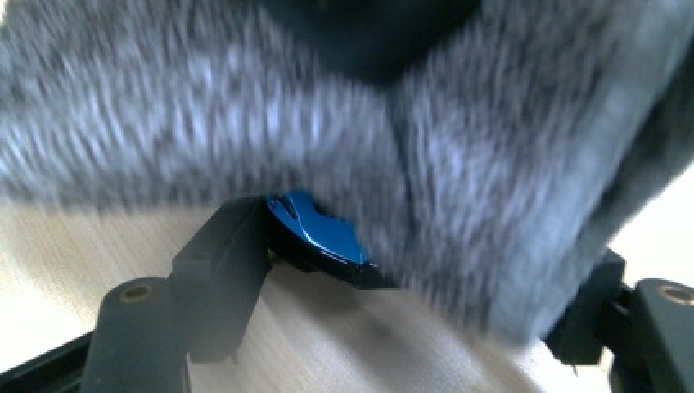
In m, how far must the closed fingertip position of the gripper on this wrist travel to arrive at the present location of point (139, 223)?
0.077

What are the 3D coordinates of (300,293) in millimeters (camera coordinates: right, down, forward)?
(-14, 30, 109)

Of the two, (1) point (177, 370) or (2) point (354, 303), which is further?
(2) point (354, 303)

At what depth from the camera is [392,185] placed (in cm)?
6.1

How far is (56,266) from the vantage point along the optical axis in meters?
0.111

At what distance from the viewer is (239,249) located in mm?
84

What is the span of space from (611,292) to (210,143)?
0.079m

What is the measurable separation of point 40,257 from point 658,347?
157 mm

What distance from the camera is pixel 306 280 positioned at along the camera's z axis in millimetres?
111

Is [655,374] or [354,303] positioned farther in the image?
[354,303]

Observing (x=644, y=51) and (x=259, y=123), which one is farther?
(x=259, y=123)

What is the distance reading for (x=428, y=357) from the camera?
10.1cm

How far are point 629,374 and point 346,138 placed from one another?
7.2cm

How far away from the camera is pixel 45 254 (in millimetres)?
112

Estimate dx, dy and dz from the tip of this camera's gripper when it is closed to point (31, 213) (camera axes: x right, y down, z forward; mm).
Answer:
(-115, -1, 7)

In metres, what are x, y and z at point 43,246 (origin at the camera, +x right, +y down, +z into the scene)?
(-0.098, 0.016, 0.114)

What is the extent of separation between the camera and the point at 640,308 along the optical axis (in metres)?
0.063

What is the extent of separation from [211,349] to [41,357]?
0.029 m

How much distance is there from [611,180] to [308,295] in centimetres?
8.5

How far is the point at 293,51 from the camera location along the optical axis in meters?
0.051

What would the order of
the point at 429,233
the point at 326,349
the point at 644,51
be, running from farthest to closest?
the point at 326,349 > the point at 429,233 > the point at 644,51

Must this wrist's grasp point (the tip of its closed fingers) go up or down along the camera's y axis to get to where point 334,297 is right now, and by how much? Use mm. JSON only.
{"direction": "down", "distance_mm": 24}

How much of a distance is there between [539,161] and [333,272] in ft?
0.216

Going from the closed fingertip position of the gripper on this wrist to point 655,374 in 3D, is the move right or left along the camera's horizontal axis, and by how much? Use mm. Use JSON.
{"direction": "right", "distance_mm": 41}

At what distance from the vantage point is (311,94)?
56 millimetres

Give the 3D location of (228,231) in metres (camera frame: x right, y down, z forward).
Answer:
(-0.028, 0.008, 0.083)

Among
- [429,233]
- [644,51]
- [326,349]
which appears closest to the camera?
[644,51]
